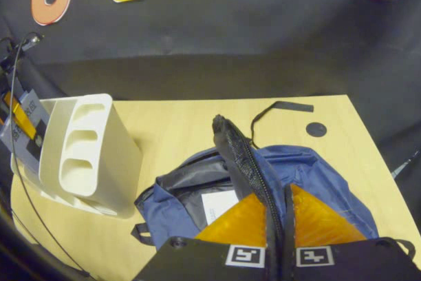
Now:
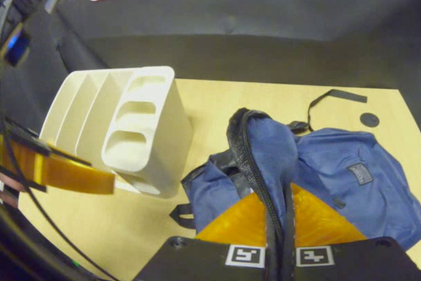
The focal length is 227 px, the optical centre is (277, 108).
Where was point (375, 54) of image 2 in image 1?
[316, 62]
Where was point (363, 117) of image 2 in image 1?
[309, 127]
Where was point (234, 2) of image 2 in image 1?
[170, 21]
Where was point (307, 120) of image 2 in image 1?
[251, 135]
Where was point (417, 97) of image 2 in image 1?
[366, 101]
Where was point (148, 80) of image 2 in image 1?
[91, 108]
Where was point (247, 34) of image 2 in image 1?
[184, 52]
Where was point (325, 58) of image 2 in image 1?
[264, 71]
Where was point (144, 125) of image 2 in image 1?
[89, 152]
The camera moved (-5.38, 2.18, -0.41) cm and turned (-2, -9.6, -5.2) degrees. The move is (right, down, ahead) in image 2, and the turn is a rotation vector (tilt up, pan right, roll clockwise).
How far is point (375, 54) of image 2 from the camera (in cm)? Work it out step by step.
Match in image 1: (316, 62)
Lens distortion: too large to triangulate
Depth ~ 55.9 cm
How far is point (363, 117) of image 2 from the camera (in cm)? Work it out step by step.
Match in image 1: (309, 127)
Lens distortion: too large to triangulate
Depth ~ 58.2 cm
